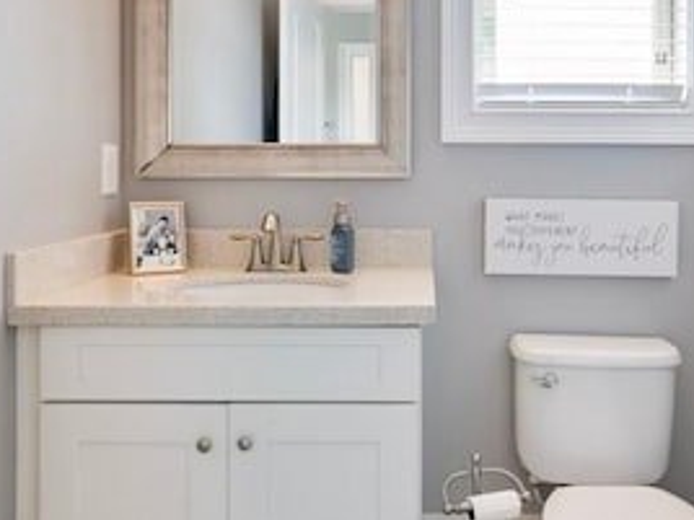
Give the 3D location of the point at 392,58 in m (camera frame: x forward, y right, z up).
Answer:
(1.87, 0.12, 0.54)

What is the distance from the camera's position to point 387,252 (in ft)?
6.38

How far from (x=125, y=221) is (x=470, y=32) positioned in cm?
104

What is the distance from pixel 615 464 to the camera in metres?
1.76

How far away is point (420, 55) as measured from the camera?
1.89 m

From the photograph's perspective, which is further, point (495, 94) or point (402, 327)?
point (495, 94)

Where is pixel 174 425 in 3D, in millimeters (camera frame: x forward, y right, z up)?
(1468, -312, -298)

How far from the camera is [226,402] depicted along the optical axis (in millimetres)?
1454

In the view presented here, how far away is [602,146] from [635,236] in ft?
0.83

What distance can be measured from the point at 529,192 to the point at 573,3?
522 mm

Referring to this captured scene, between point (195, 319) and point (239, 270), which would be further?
point (239, 270)

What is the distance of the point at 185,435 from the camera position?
147 centimetres

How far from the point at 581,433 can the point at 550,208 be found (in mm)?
556

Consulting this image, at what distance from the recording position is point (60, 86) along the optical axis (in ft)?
5.37

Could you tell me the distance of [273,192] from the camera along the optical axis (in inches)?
77.8

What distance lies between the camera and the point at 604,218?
1.86 meters

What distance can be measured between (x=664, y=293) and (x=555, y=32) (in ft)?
2.46

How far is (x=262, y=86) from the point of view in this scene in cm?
194

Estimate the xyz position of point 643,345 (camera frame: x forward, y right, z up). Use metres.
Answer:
(1.77, 0.73, -0.20)

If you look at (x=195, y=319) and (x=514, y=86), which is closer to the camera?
(x=195, y=319)

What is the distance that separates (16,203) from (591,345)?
1.31 metres
